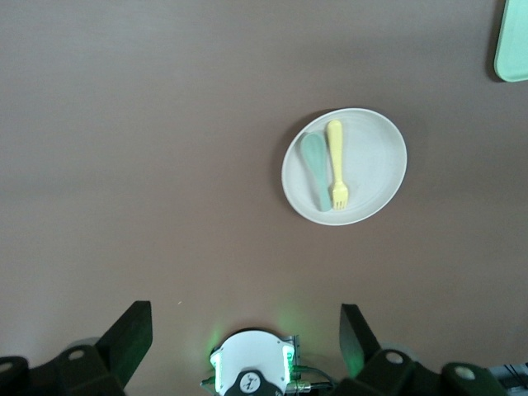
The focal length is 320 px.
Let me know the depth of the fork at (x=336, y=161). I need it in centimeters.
Seen from the camera, the fork at (x=336, y=161) lies at a depth of 51 cm.
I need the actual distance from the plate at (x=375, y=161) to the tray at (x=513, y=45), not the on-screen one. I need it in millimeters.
A string stretched from the plate at (x=375, y=161) to the tray at (x=513, y=45) would measure 242 mm.
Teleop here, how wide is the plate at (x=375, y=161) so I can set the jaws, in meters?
The span of the plate at (x=375, y=161) from edge to edge is 0.20 m.
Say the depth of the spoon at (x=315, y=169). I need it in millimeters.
In this image, the depth of the spoon at (x=315, y=169) is roughly 508 mm.
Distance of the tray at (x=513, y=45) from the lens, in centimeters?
From the lens, the tray at (x=513, y=45) is about 45 cm away.
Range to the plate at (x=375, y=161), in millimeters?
The depth of the plate at (x=375, y=161) is 523 mm.
